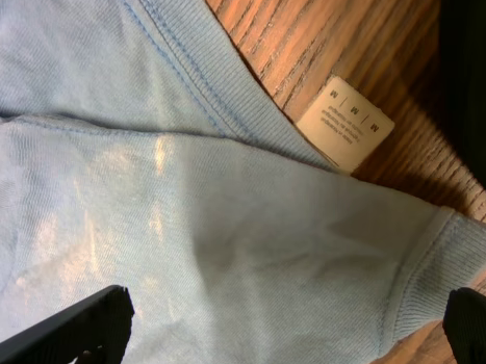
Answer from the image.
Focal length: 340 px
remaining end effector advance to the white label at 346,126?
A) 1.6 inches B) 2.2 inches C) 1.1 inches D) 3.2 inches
A
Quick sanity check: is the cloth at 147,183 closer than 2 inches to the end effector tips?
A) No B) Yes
A
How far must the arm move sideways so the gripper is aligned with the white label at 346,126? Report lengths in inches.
Right by 0.8 inches.
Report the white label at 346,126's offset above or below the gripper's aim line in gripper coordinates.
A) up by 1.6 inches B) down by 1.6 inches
A
